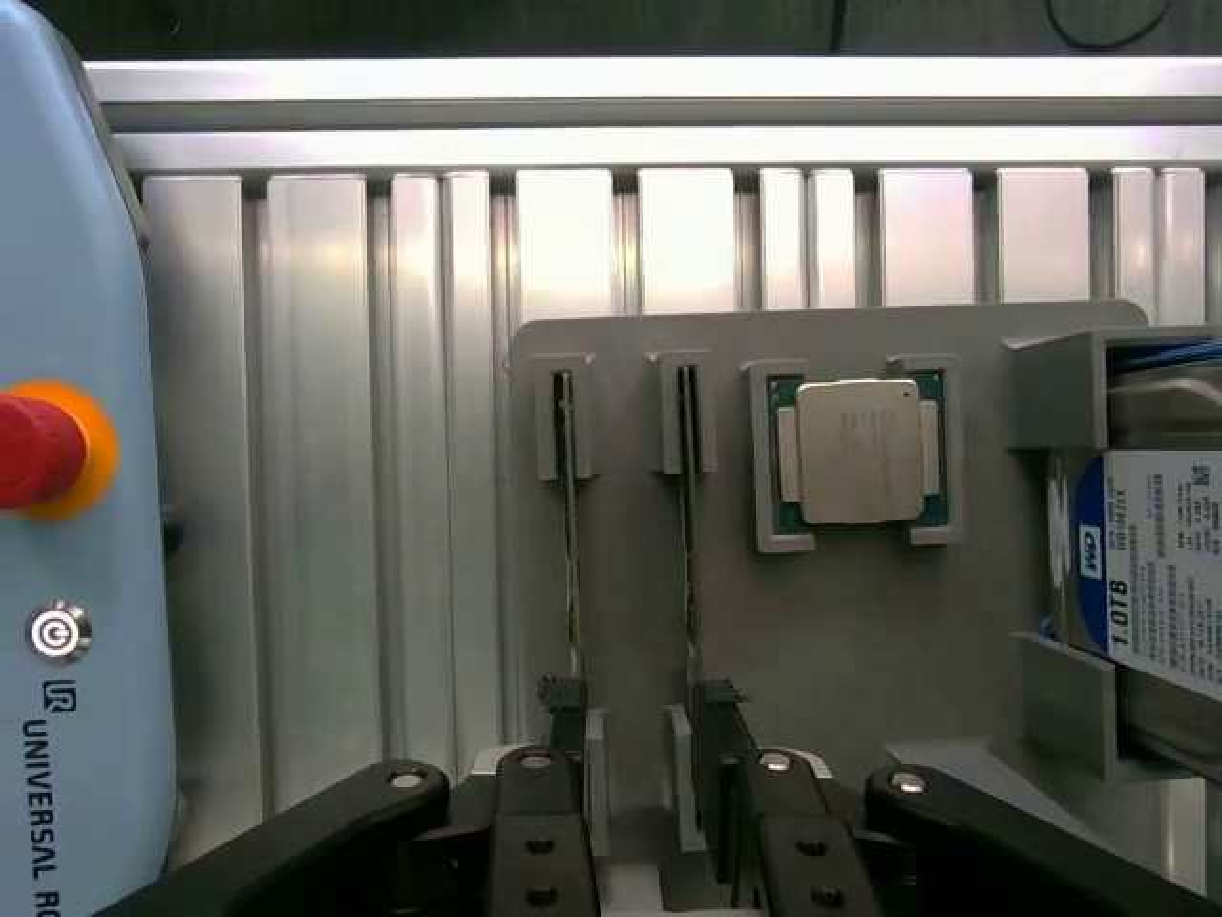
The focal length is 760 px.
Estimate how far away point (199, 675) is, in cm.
24.4
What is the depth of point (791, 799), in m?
0.10
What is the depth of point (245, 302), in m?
0.24
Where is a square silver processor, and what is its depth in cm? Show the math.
Position in the image: (860, 425)
Opposite edges: (858, 380), (864, 521)
Span in the image = √((864 - 858)² + (521 - 380)²) = 141 px
True span ≈ 4.2 cm
Depth = focal length · true span / span in the image = 760 · 4.2 / 141 = 22.6 cm
